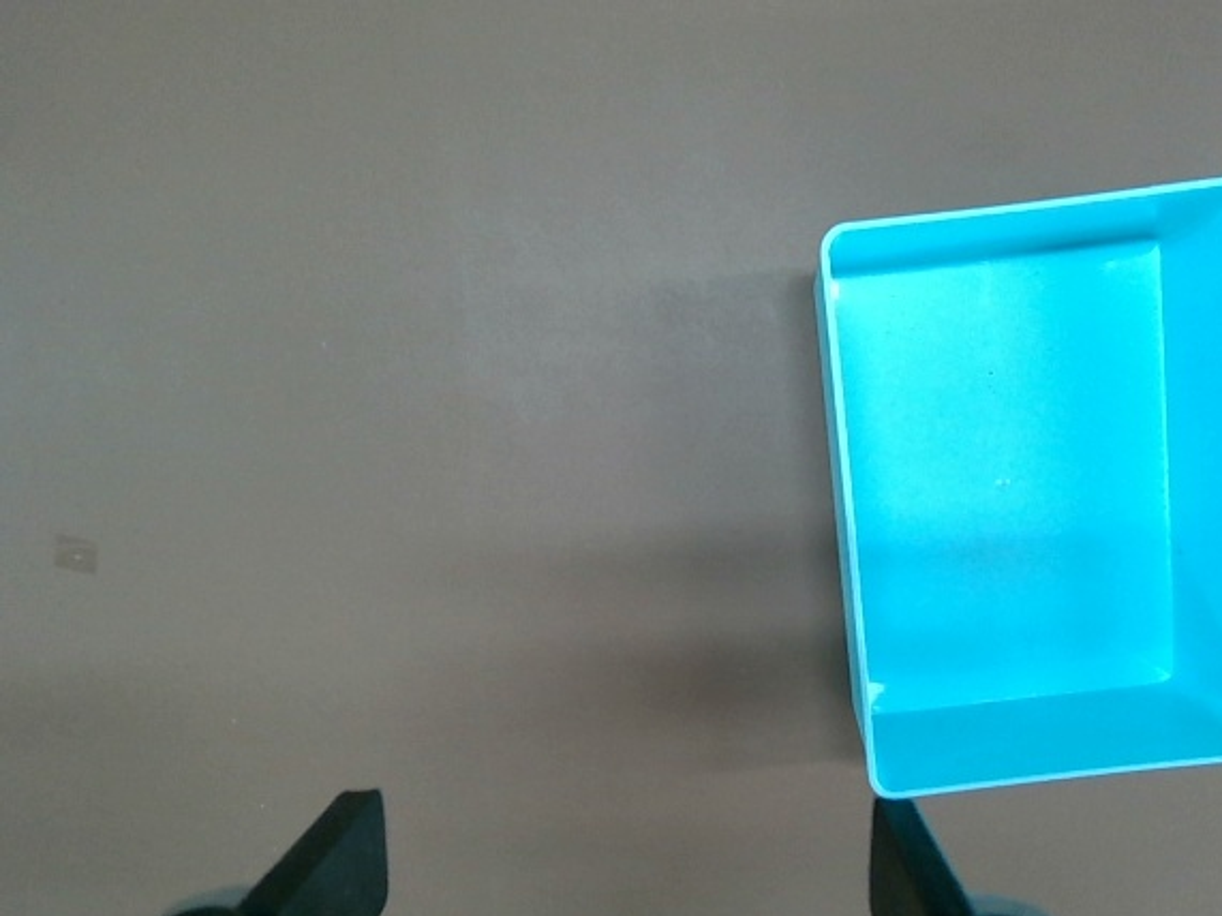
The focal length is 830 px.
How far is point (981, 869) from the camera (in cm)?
58.0
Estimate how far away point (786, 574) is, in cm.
55.5
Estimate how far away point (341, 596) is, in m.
0.560
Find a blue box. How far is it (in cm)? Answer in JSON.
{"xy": [1058, 375], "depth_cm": 53.4}
